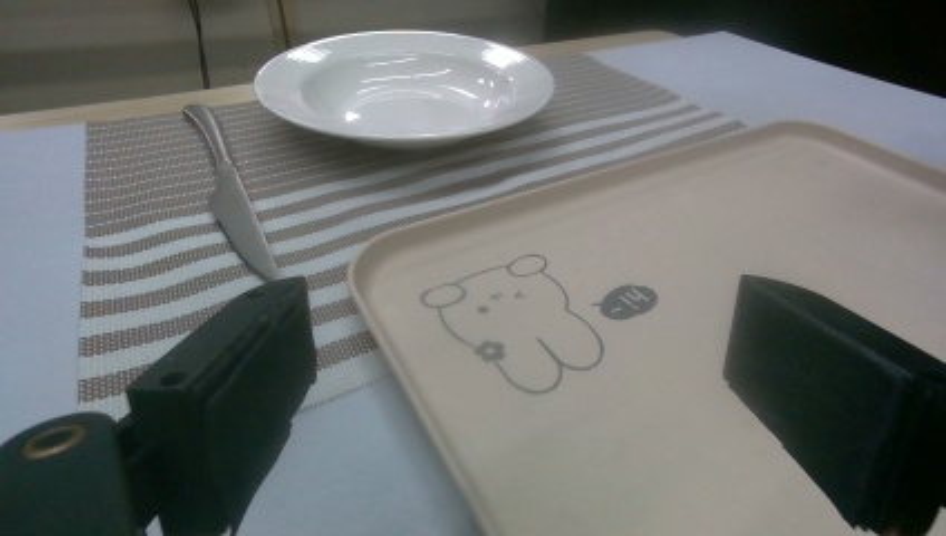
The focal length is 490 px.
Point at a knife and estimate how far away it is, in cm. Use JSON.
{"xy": [230, 206], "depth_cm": 26.9}
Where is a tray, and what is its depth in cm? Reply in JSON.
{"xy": [547, 300], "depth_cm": 22.4}
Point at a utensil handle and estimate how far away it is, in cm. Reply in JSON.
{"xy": [199, 112], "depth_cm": 35.2}
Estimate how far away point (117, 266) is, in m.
0.229
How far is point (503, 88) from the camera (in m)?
0.368
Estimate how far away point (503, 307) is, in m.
0.220
